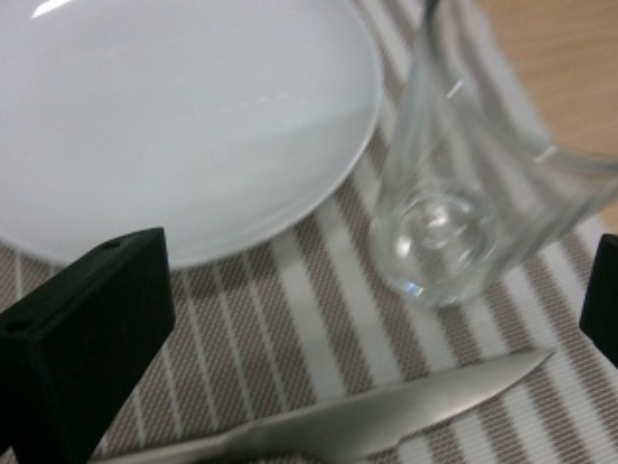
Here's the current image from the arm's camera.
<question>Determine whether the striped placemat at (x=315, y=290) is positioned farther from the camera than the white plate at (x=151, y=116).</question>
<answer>no</answer>
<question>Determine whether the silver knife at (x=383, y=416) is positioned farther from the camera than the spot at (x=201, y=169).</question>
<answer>no</answer>
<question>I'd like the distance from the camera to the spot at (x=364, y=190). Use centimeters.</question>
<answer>19.4 cm</answer>
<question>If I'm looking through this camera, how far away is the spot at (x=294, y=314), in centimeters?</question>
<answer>17.1 cm</answer>
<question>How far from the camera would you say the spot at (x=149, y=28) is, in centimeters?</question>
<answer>23.2 cm</answer>
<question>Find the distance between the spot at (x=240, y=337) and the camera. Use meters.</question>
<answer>0.167 m</answer>
